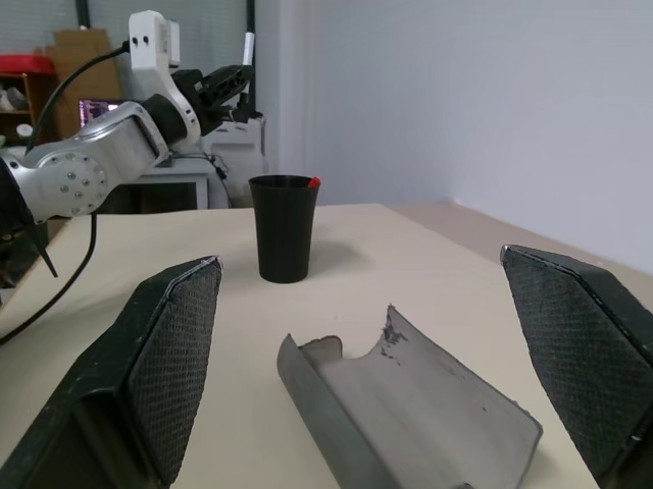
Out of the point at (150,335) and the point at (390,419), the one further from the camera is the point at (390,419).
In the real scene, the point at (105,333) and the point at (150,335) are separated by 0.8 centimetres, point to point.
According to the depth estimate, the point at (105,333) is 6.4 centimetres from the camera.
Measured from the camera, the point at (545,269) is 8.1 centimetres away.
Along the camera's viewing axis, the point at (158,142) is 37.1 centimetres out.
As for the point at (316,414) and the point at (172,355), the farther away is the point at (316,414).
